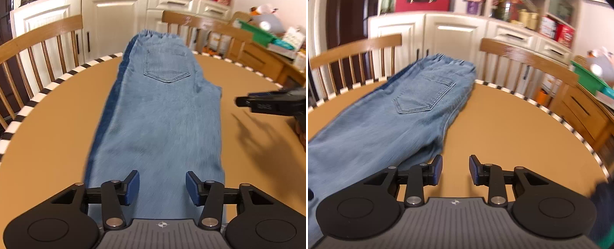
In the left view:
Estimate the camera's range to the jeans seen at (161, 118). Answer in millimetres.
228
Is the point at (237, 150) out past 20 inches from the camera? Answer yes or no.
no
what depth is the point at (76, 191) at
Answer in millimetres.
79
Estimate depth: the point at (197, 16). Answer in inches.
24.9
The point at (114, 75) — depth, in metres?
0.358
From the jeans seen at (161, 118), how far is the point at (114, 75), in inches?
7.6
